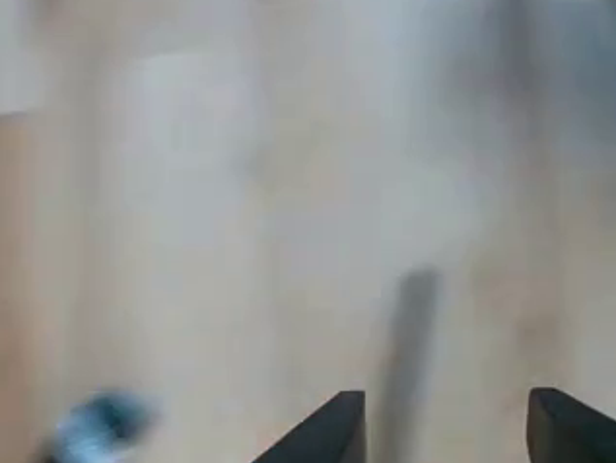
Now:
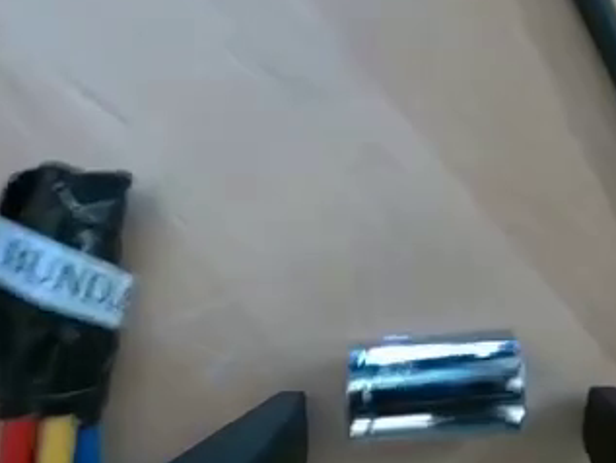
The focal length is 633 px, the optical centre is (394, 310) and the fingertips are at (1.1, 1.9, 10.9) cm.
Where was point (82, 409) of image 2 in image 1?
out of view
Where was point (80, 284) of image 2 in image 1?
[107, 449]
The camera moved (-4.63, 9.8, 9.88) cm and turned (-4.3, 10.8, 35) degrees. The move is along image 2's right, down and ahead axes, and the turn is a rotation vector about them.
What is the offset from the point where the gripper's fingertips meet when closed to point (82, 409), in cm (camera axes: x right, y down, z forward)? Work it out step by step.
Same point in image 1: out of view, so can't triangulate
Estimated depth ≈ 10.2 cm
Right of the camera = (x - centre x) · depth / focal length = (82 - 394) · 10.2 / 633 = -5.0 cm
Down from the camera = (y - centre y) · depth / focal length = (409 - 310) · 10.2 / 633 = 1.6 cm
Offset = (right, down, depth) - fingertips = (-5.0, 1.6, 10.2) - (1.1, 1.9, 10.9) = (-6.1, -0.3, -0.7) cm
Between the fingers? no
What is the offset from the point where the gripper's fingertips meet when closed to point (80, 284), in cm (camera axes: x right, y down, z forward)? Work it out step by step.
Same point in image 1: (107, 449)
Lens distortion: small
Without the rotation = (107, 449) rotated by (4.3, -10.8, -35) degrees = (98, 598)
Parallax in y = 598 - 284 = 314 px
Pixels from centre = 598 - 310 = 288 px
Depth = (focal length · move down - pixels from centre · move ahead) / parallax = (633 · 9.8 - 288 · 9.88) / 314 = (6203.4 - 2845.44) / 314 = 3357.96 / 314 = 10.7 cm
Right of the camera = (x - centre x) · depth / focal length = (80 - 394) · 10.7 / 633 = -5.3 cm
Down from the camera = (y - centre y) · depth / focal length = (284 - 310) · 10.7 / 633 = -0.4 cm
Offset = (right, down, depth) - fingertips = (-5.3, -0.4, 10.7) - (1.1, 1.9, 10.9) = (-6.4, -2.3, -0.2) cm
Between the fingers? no
